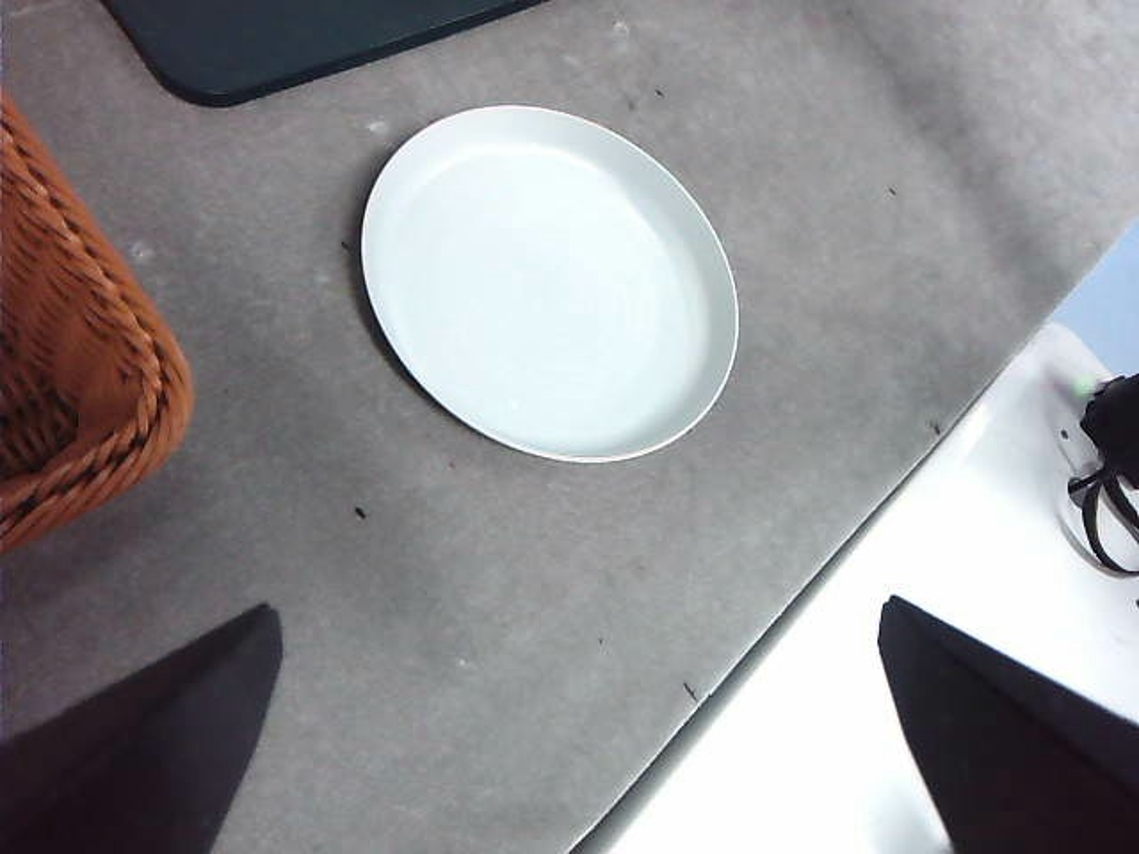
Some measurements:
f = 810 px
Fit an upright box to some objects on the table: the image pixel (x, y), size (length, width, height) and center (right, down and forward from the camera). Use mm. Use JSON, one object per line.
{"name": "white plate", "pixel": [538, 273], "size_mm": [184, 175, 16], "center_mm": [-4, -71, 393]}

